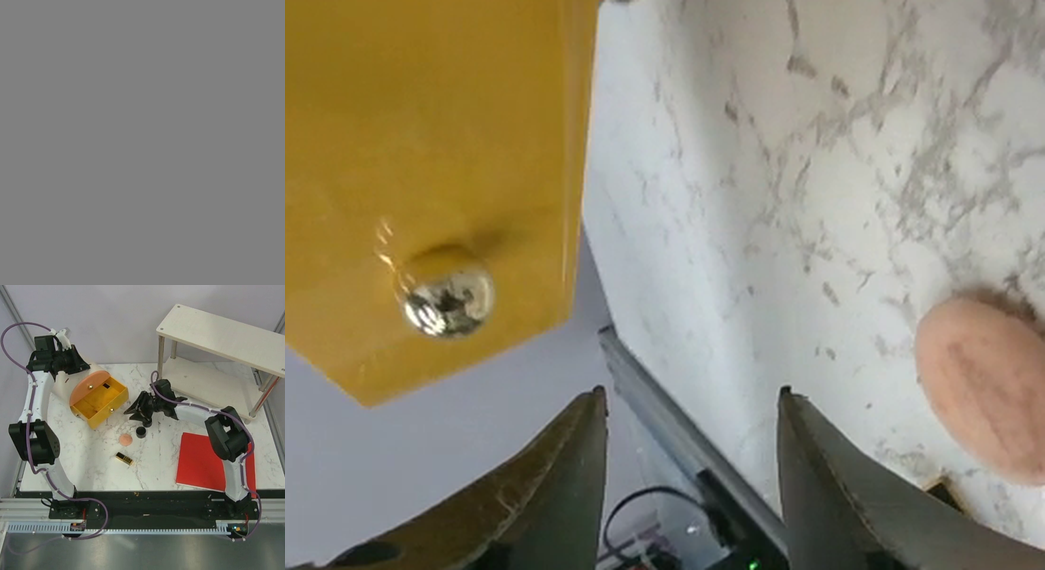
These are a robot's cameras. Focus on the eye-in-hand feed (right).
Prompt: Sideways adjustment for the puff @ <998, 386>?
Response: 3 in right or so.

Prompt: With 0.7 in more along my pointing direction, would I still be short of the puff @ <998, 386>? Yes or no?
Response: yes

